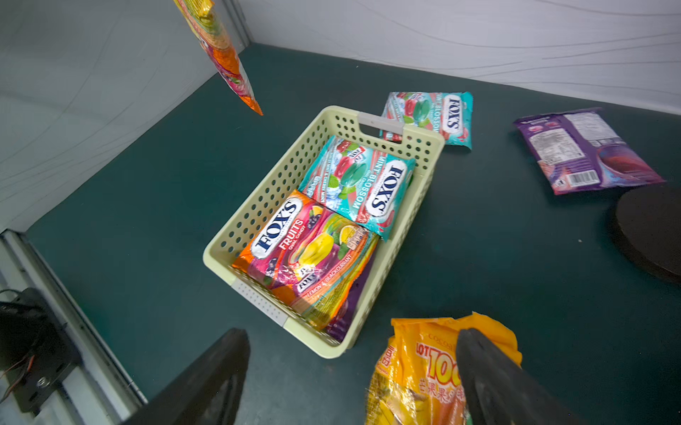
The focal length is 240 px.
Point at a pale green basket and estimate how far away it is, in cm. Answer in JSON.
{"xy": [422, 143], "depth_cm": 36.2}
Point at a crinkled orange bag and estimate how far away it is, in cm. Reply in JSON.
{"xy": [415, 388], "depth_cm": 22.3}
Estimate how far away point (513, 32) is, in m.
0.436
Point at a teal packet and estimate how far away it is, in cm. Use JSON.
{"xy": [355, 180], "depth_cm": 37.1}
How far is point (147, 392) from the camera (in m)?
0.302
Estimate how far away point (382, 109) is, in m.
0.529
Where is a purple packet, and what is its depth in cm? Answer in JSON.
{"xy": [585, 157], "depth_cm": 36.0}
